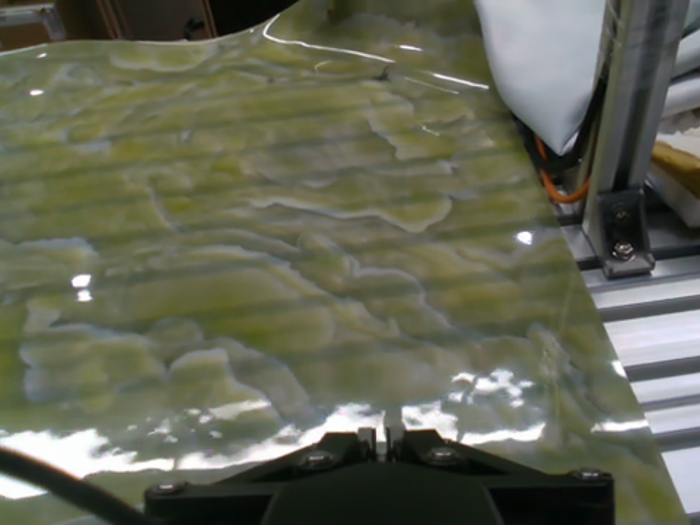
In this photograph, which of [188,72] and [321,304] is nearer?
[321,304]

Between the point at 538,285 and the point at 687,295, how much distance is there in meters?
0.084

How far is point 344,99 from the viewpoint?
546mm

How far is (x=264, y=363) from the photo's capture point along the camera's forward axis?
37.1 centimetres

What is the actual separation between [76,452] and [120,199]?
7.89 inches

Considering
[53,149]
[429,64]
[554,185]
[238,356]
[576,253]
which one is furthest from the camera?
[429,64]

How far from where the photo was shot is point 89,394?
37.0cm

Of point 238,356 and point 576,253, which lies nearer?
point 238,356

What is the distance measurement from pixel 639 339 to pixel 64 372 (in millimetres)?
320

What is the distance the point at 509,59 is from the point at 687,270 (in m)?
0.209

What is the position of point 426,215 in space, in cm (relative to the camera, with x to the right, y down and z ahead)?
(5.2, -3.2, 44.1)

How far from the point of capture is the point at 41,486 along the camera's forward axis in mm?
336

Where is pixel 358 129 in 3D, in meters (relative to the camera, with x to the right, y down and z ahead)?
(0.006, -0.105, 0.516)

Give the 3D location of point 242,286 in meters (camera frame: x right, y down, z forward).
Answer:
(-0.066, 0.015, 0.413)

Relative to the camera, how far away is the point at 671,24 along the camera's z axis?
0.306 meters

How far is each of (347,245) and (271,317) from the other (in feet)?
0.232

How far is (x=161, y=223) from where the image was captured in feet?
1.514

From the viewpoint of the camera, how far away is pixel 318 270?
41.5 centimetres

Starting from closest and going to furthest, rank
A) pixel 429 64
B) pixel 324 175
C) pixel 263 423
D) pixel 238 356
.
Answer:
1. pixel 263 423
2. pixel 238 356
3. pixel 324 175
4. pixel 429 64

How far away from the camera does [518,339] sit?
1.189ft

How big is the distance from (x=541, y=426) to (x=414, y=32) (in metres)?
0.403

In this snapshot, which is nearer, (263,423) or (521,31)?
(263,423)

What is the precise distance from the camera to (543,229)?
1.376ft
